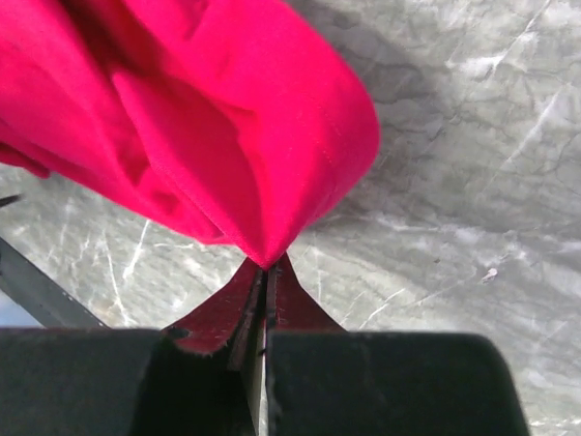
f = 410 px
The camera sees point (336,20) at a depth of 15 cm.
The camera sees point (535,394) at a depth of 18 cm.
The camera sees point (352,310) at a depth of 22 cm.
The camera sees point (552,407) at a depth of 18 cm.
